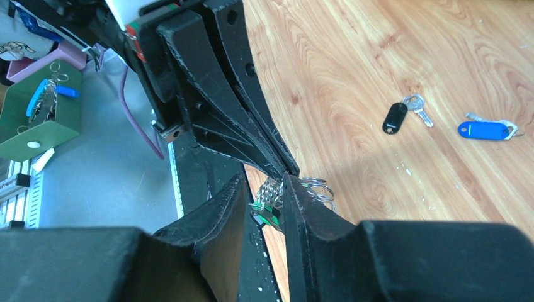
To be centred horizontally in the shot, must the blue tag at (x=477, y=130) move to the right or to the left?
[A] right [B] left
B
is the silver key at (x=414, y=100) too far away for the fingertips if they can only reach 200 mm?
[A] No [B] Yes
B
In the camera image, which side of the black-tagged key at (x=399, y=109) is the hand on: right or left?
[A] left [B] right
A
